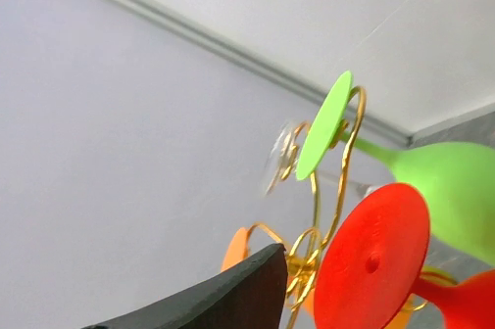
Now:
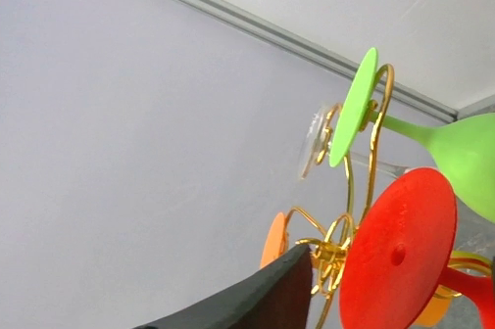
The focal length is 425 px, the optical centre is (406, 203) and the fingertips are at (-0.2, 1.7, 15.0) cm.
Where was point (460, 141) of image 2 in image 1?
[421, 164]
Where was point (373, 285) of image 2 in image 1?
[347, 291]
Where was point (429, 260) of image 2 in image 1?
[404, 269]
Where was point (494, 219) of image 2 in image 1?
[448, 240]
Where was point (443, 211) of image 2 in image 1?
[417, 223]
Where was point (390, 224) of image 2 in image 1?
[365, 234]
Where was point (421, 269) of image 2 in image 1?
[396, 277]
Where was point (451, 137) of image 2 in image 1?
[413, 160]
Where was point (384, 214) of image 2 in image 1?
[359, 225]
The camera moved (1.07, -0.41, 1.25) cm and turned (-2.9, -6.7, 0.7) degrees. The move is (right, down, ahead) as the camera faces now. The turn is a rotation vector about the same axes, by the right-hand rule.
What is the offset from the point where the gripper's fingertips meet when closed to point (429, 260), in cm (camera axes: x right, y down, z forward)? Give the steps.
Same point in image 1: (404, 269)
Lens distortion: small
With the camera's turn undone = (404, 269) rotated by (2.9, 6.7, -0.7) degrees = (454, 247)
Disparity in x = 454 - 429 = 25 px
Pixels from centre = 454 - 406 = 48 px
Depth = (focal length · move right - pixels from centre · move ahead) / disparity = (425 · 1.07 - 48 · 1.25) / 25 = (454.75 - 60) / 25 = 394.75 / 25 = 15.8 cm
Right of the camera = (x - centre x) · depth / focal length = (429 - 406) · 15.8 / 425 = 0.9 cm
Down from the camera = (y - centre y) · depth / focal length = (260 - 203) · 15.8 / 425 = 2.1 cm
From the fingertips = (right, down, depth) - fingertips = (0.9, 2.1, 15.8) - (-0.2, 1.7, 15.0) = (1.1, 0.4, 0.8) cm
Would the fingertips close on that exact spot? yes
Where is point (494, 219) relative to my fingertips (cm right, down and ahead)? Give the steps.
Same point in image 1: (448, 240)
Lens distortion: too large to triangulate
Depth by eye ≈ 27.7 cm
Right of the camera = (x - centre x) · depth / focal length = (494 - 406) · 27.7 / 425 = 5.7 cm
Down from the camera = (y - centre y) · depth / focal length = (219 - 203) · 27.7 / 425 = 1.0 cm
From the fingertips = (right, down, depth) - fingertips = (5.7, 1.0, 27.7) - (-0.2, 1.7, 15.0) = (5.9, -0.7, 12.7) cm
Would the fingertips close on that exact spot? no
